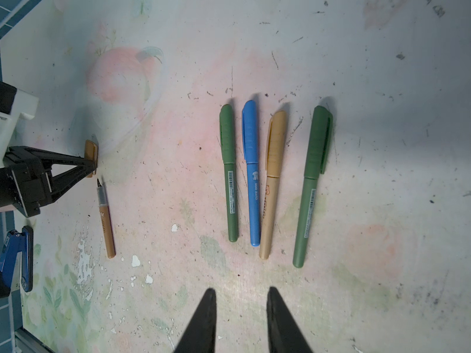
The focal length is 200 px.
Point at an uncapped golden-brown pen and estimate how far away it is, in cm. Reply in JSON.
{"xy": [106, 220], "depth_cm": 32.3}
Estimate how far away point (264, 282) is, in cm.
21.4
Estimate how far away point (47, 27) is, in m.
0.388
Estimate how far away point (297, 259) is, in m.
0.188
